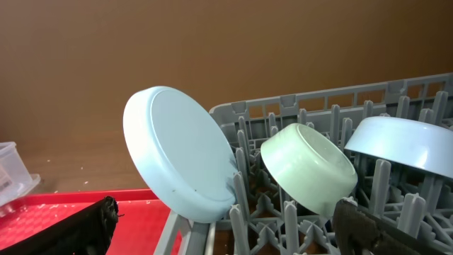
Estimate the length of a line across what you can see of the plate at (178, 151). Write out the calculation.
Actual size ≈ 16.3 cm
Opposite edges: (136, 92), (226, 213)
Apparent size = √((226 − 136)² + (213 − 92)²) = 151 px
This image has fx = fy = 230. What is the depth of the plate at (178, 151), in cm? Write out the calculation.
Distance = focal length × actual size / apparent size = 230 × 16.3 / 151 = 24.8 cm
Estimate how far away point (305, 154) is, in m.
0.242
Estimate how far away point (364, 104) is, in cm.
41.4
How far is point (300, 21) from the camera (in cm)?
50.8
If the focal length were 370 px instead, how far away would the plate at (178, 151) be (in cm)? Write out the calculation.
Distance = focal length × actual size / apparent size = 370 × 16.3 / 151 = 39.9 cm
